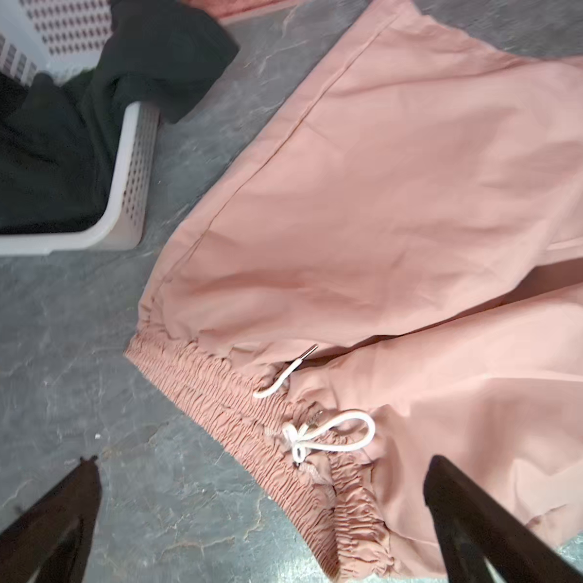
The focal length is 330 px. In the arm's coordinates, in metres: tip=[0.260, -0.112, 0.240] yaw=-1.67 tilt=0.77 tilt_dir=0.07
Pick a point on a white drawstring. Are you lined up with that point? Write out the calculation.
White drawstring: pixel (300, 436)
Going straight down, the gripper lands at: (297, 420)
Gap right in the image: about 0.003 m
Gap up in the image: about -0.011 m
Image right, in the arm's axes = (cos(yaw), sin(yaw)) = (cos(-1.67), sin(-1.67)) = (-0.099, -0.995)
Image up, in the arm's axes = (-sin(yaw), cos(yaw)) = (0.995, -0.099)
Move = gap right * image right + gap up * image up = 0.003 * (-0.099, -0.995) + (-0.011) * (0.995, -0.099) = (-0.011, -0.002) m
New position = tip + move = (0.260, -0.112) + (-0.011, -0.002) = (0.249, -0.114) m
Distance to move = sqrt((-0.011)^2 + (-0.002)^2) = 0.011 m
Lined up (within 0.02 m)? 0.011 < 0.02, so yes
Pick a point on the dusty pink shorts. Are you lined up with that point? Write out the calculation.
Dusty pink shorts: pixel (442, 225)
Going straight down, the gripper lands at: (297, 420)
Gap right in the image: about 0.141 m
Gap up in the image: about 0.162 m
Image right, in the arm's axes = (cos(yaw), sin(yaw)) = (cos(-1.67), sin(-1.67)) = (-0.099, -0.995)
Image up, in the arm's axes = (-sin(yaw), cos(yaw)) = (0.995, -0.099)
Move = gap right * image right + gap up * image up = 0.141 * (-0.099, -0.995) + 0.162 * (0.995, -0.099) = (0.147, -0.156) m
New position = tip + move = (0.260, -0.112) + (0.147, -0.156) = (0.407, -0.268) m
Distance to move = sqrt(0.147^2 + (-0.156)^2) = 0.214 m
Lined up (within 0.02 m)? 0.214 >= 0.02, so no
